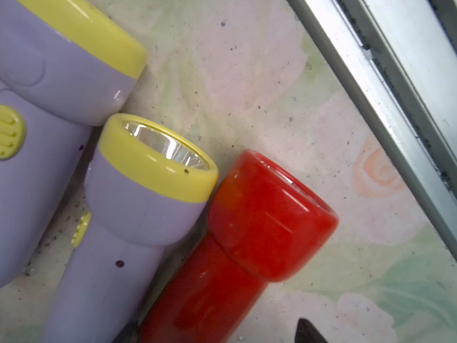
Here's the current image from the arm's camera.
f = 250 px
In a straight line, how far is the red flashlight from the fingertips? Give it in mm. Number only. 42
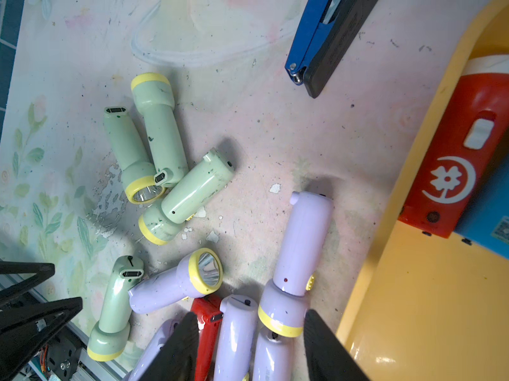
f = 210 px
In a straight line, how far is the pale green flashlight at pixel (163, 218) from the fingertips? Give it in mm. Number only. 173
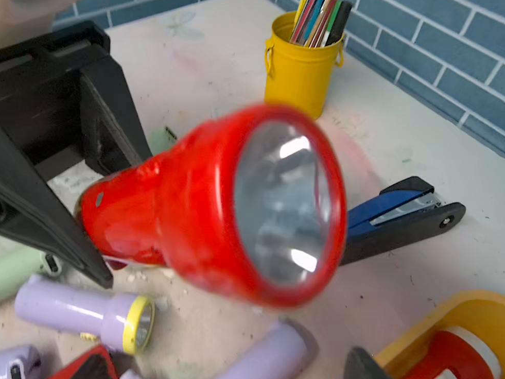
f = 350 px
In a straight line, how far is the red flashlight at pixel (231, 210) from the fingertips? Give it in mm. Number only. 52
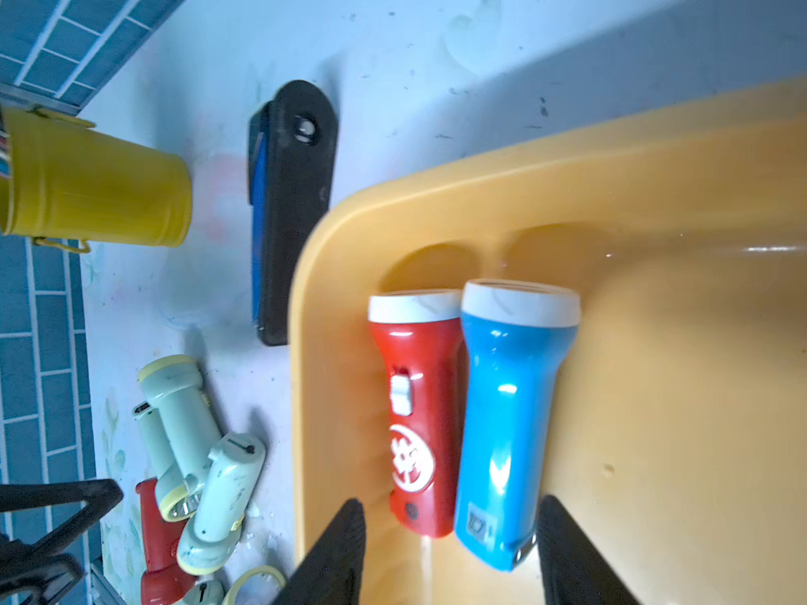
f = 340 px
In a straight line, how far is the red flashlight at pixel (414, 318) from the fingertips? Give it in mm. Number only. 75
